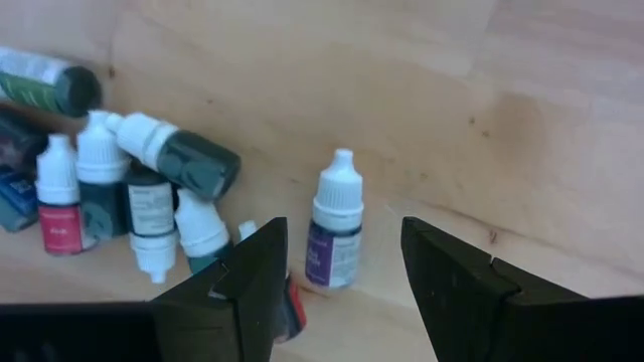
Q1. What translation, sideways and vertical only, points the jaws at the purple-labelled vial at (332, 217)?
A1. In the wrist camera view, aligning the jaws with the purple-labelled vial at (332, 217) takes a move of 0.6 cm left and 0.5 cm up.

